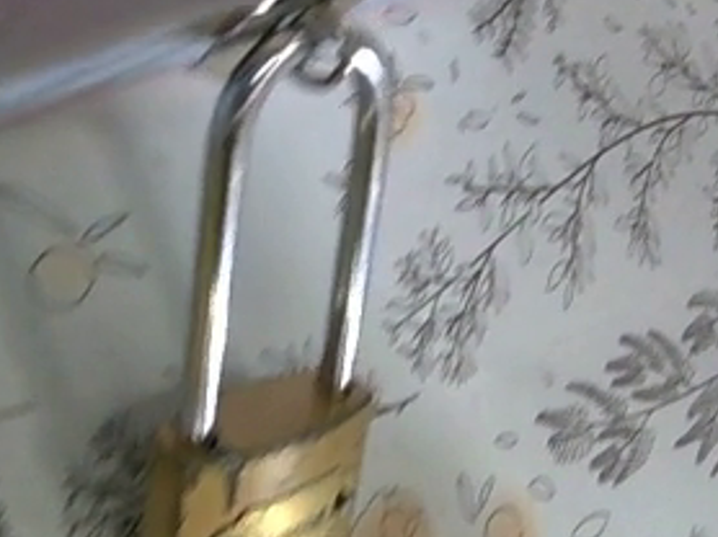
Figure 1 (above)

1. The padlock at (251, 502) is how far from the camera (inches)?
I'd say 4.6 inches.
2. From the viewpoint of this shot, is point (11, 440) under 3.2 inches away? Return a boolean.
false
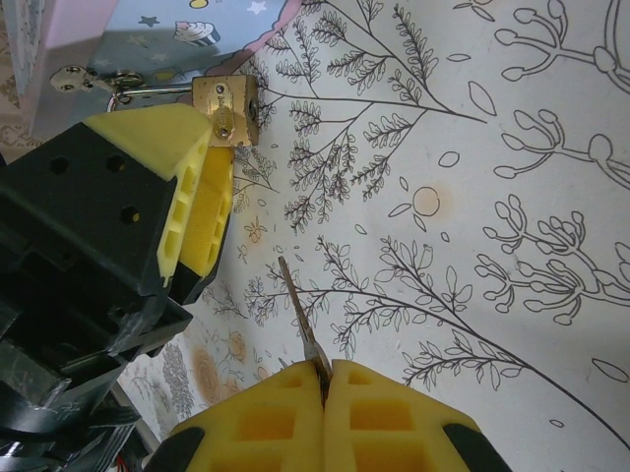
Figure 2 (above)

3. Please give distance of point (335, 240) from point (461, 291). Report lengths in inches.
I get 2.0 inches.
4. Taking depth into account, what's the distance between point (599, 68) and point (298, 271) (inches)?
Straight line: 4.7 inches.
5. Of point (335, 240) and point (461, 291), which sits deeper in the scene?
It's point (335, 240).
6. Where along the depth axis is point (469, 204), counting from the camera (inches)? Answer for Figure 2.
It's about 4.1 inches away.
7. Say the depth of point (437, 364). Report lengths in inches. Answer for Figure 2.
4.6 inches, roughly.
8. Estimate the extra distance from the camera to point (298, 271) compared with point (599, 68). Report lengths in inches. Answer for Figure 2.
Point (298, 271) sits 3.3 inches further back.
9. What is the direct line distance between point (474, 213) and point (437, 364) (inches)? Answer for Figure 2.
About 1.9 inches.
